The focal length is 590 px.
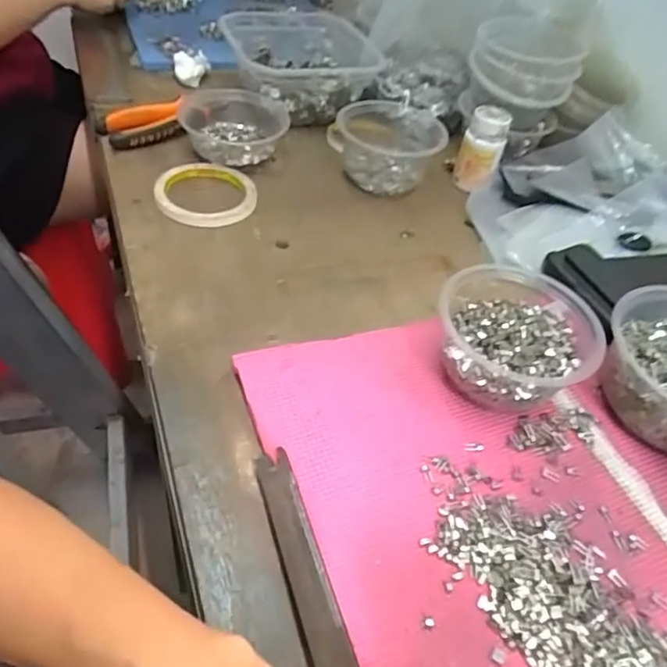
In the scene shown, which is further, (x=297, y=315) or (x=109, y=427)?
(x=109, y=427)

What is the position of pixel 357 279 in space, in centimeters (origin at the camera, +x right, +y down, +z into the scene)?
(2.2, -4.9, 53.5)

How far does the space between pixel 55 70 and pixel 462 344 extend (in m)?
0.973

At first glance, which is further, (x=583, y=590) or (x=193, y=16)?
(x=193, y=16)

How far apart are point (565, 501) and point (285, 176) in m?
0.441

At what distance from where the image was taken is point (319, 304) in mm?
508

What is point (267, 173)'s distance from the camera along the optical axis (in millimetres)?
639

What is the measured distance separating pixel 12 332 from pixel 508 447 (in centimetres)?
68.8

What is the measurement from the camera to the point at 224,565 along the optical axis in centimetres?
34.0

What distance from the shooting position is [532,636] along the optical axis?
31.9 centimetres

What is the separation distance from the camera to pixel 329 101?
2.274 ft

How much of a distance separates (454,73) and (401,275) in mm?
345

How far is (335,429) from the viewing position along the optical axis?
39.9cm

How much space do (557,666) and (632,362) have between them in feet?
0.687

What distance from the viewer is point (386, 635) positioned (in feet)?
1.035

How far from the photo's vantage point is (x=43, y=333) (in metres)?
0.814

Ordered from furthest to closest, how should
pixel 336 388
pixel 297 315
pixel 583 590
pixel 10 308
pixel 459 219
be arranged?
pixel 10 308 > pixel 459 219 > pixel 297 315 > pixel 336 388 > pixel 583 590

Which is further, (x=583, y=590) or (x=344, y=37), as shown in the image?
(x=344, y=37)

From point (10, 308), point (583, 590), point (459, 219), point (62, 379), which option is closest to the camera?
point (583, 590)

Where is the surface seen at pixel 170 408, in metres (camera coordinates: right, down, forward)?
(-0.115, 0.053, 0.414)

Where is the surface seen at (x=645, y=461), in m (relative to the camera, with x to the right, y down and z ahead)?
(0.221, 0.091, 0.417)

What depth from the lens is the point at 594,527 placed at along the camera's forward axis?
0.374m

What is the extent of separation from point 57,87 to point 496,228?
0.812 meters
